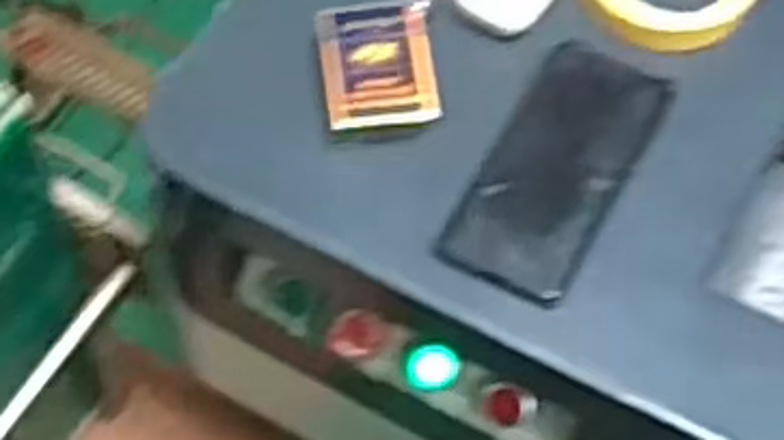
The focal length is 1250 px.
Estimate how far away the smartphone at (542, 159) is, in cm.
71.6
